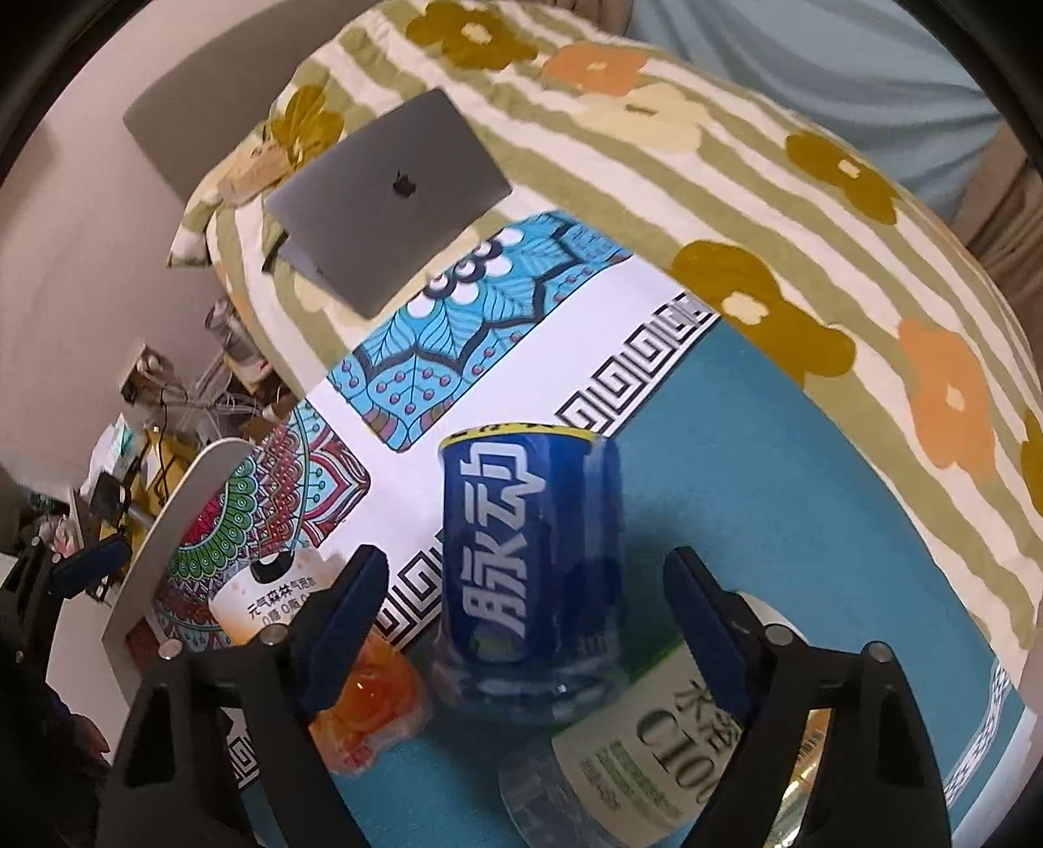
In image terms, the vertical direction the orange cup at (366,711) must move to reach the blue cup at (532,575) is up.
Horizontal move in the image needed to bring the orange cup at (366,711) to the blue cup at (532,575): right.
